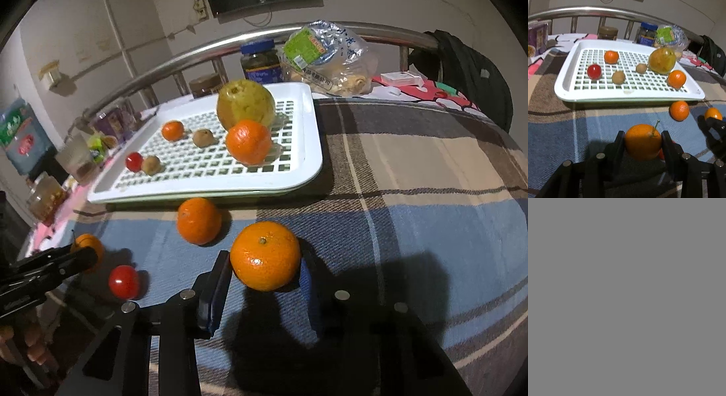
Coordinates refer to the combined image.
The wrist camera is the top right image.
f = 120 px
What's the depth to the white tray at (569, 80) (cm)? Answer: The camera is 20.0 cm from the white tray at (569, 80).
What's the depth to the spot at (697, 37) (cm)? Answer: The camera is 58.8 cm from the spot at (697, 37).
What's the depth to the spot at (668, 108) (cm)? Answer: The camera is 22.4 cm from the spot at (668, 108).
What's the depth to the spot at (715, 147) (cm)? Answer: The camera is 17.2 cm from the spot at (715, 147).
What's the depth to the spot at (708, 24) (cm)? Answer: The camera is 137.7 cm from the spot at (708, 24).
